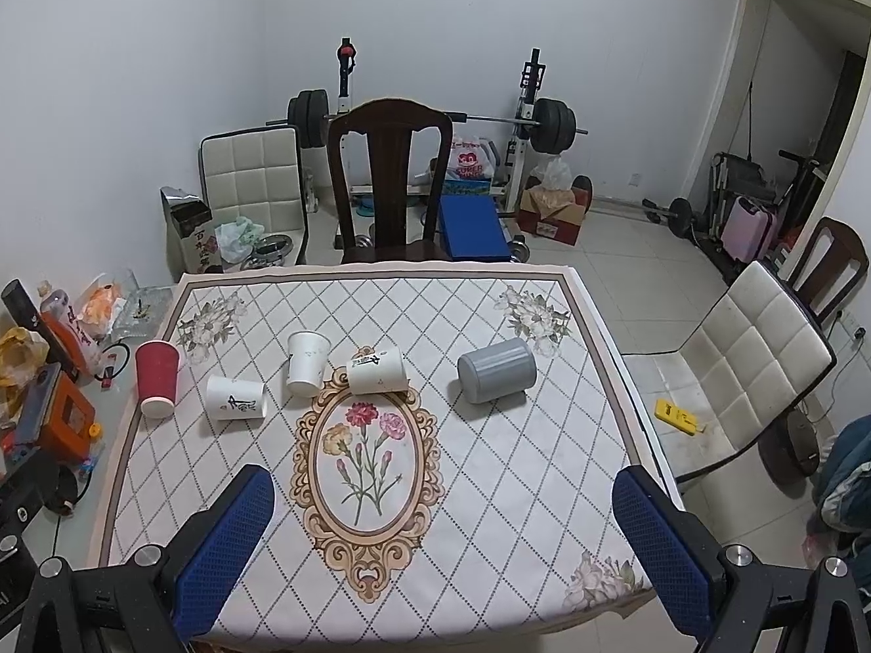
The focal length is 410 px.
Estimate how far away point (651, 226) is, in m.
2.75
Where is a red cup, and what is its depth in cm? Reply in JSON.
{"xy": [155, 377], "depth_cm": 55.8}
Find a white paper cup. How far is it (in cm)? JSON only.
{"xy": [234, 397], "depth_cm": 56.0}
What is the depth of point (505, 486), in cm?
56.8
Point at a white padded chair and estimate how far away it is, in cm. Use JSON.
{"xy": [735, 366], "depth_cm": 97.9}
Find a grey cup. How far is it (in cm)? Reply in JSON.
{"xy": [495, 371], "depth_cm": 61.5}
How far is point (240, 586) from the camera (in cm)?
42.7
